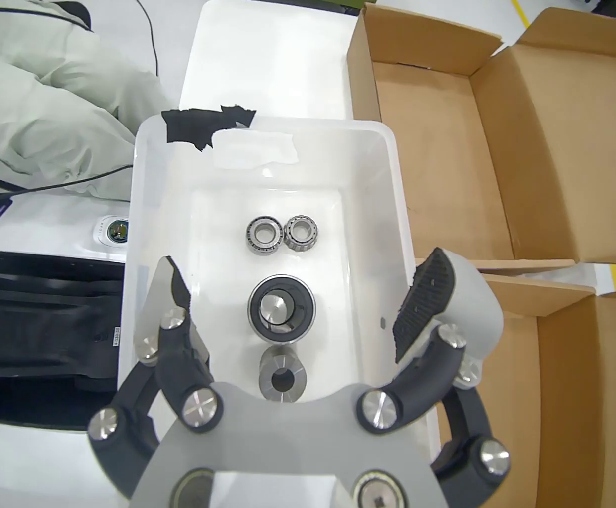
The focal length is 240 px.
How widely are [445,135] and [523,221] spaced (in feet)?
0.485

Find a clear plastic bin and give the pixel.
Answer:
(393, 190)

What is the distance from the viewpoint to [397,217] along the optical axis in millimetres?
179

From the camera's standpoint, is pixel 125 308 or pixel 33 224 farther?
pixel 33 224

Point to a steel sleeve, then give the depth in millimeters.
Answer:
[280,371], 189 millimeters

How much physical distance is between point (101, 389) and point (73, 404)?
6.2 centimetres

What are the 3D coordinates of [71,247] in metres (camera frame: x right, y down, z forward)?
(-0.446, -0.011, 0.412)

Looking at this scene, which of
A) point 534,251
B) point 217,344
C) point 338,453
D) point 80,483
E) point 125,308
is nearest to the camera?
point 338,453

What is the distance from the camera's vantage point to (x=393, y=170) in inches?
7.28

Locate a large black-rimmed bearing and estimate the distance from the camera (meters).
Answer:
(283,309), 0.243 meters

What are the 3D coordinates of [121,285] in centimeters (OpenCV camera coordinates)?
(-41.6, 7.1, 50.6)

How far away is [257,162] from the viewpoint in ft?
0.722

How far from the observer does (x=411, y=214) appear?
0.284m

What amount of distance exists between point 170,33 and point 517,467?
1.647 metres

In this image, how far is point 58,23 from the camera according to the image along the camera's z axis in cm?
32.3

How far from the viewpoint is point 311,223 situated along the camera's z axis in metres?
0.249

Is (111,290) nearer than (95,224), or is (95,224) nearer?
(95,224)

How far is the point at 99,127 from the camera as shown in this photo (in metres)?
0.354

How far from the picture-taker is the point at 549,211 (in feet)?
0.846

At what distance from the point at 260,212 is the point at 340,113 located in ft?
0.567
